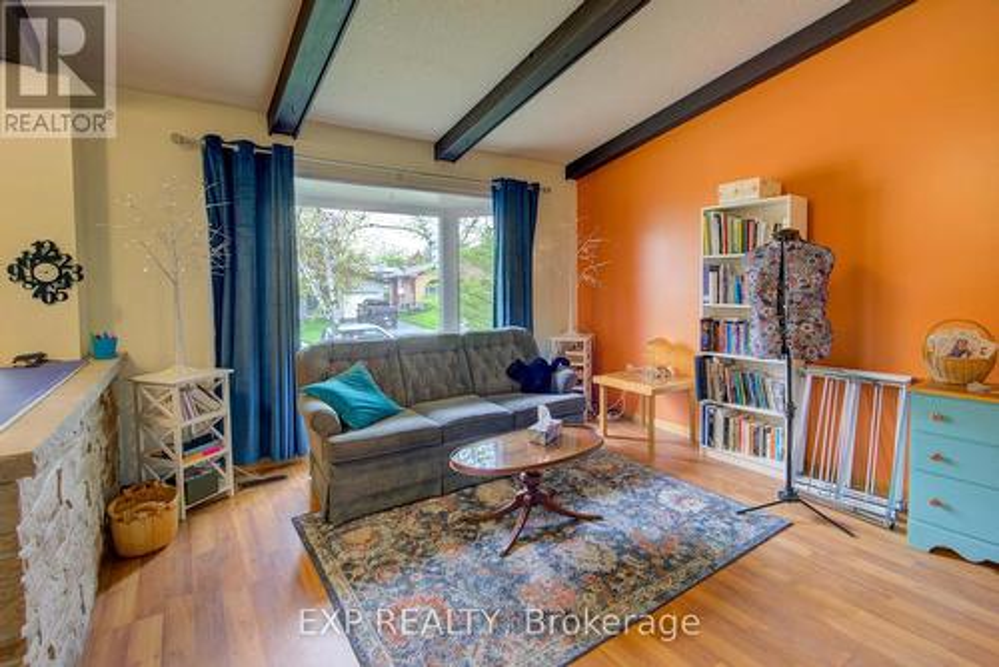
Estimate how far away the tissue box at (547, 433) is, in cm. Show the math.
Edge pixels: (528, 429), (562, 429)
Physical size ≈ 17.8 cm
Apparent size = 562 − 528 = 34 px
Focal length ≈ 480 px
Depth = focal length × physical size / apparent size = 480 × 17.8 / 34 = 251.3 cm
